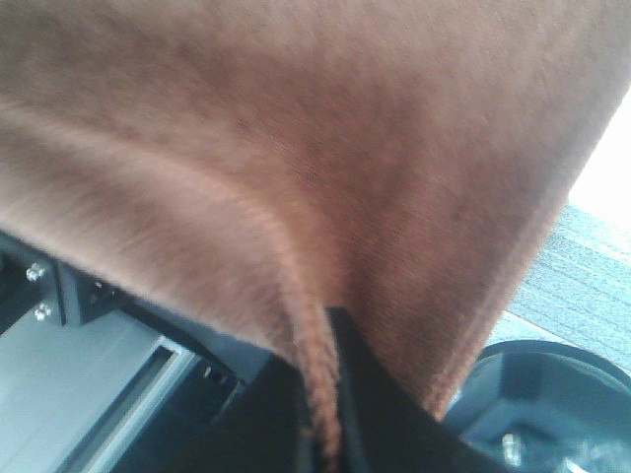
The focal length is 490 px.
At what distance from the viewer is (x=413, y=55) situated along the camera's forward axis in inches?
6.00

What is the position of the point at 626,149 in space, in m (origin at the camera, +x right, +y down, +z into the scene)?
(0.094, -0.021, 0.151)

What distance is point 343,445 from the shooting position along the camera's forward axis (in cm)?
7.0

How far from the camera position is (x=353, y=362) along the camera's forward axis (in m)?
0.091

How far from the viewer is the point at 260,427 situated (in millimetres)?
71

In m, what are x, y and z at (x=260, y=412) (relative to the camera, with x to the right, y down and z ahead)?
(-0.008, 0.029, 0.075)

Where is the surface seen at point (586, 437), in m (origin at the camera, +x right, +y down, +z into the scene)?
(0.108, 0.087, 0.199)

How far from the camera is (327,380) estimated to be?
8.7cm

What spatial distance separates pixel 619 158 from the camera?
6.05 inches

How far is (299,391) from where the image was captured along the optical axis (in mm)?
81

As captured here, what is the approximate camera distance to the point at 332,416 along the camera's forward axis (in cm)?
8.3

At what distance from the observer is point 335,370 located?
0.089 meters
